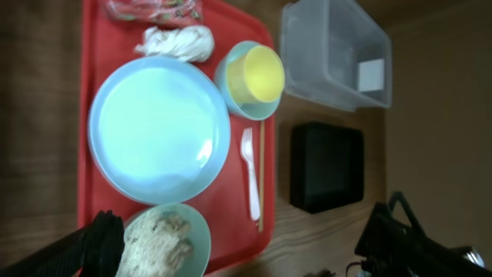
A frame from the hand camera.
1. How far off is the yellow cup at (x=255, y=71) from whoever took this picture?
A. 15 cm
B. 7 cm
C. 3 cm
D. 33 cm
D.
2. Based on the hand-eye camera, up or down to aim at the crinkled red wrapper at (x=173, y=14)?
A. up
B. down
A.
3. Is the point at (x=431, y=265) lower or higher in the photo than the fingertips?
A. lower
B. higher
A.
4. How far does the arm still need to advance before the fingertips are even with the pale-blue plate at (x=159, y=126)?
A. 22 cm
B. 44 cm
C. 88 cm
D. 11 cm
A.
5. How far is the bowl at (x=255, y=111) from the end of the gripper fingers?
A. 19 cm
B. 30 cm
B.
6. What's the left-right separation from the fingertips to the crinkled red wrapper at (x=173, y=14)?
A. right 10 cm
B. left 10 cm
B.
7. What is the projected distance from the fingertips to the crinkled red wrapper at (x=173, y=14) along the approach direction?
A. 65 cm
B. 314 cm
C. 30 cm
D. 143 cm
C.
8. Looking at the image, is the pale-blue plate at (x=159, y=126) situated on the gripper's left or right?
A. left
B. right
A.
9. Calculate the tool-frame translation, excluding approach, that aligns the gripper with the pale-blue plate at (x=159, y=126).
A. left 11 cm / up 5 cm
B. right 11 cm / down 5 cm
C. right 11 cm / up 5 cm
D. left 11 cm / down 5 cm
D.
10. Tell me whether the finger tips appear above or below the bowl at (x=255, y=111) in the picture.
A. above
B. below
B.
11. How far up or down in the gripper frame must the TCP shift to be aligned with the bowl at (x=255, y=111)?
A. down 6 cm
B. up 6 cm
A.
